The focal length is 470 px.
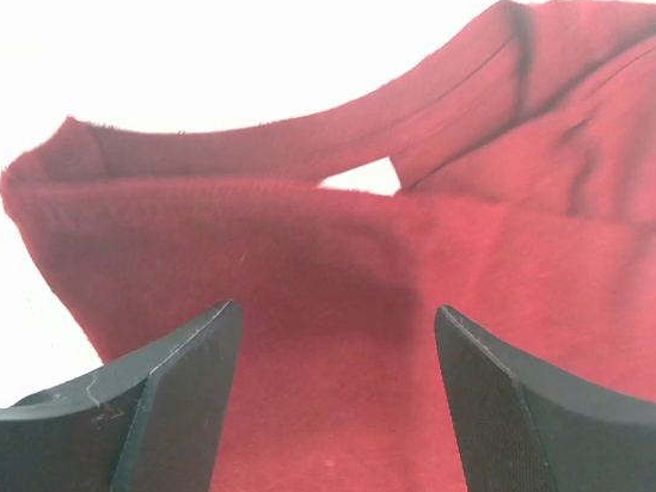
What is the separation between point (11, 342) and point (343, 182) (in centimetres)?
12.6

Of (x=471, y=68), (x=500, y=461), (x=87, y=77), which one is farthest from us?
(x=471, y=68)

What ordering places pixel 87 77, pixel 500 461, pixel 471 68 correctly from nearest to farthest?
pixel 500 461
pixel 87 77
pixel 471 68

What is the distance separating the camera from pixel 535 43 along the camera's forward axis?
174 mm

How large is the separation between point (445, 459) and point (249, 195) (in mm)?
137

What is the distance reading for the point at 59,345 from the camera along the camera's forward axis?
16.1cm

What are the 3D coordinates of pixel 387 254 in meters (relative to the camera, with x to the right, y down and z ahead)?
(0.022, 0.003, 0.172)

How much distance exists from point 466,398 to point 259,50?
0.408ft

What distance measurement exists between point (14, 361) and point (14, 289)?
2.5 cm

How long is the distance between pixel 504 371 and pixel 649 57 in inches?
6.44

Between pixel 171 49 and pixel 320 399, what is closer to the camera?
pixel 171 49

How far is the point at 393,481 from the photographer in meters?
0.19

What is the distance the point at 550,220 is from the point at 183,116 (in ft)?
0.47

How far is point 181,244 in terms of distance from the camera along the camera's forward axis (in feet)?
0.52

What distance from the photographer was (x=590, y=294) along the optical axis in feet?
0.64

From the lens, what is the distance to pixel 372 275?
174mm

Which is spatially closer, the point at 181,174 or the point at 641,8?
the point at 181,174

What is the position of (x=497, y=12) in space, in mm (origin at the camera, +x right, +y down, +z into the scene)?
(62, -85, 170)

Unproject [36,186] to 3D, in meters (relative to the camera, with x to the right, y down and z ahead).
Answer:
(-0.089, -0.018, 0.145)

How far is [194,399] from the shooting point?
0.10 meters

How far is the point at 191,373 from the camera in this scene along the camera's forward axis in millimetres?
104

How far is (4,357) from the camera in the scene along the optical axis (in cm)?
15.8

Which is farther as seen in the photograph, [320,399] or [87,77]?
[320,399]
